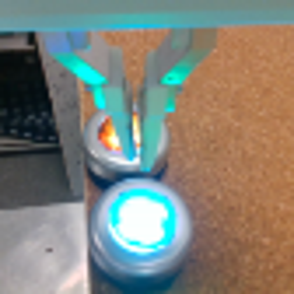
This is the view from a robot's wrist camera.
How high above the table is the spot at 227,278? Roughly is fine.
Its height is 0 in.
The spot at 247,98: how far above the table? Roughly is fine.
It's 0 in up.
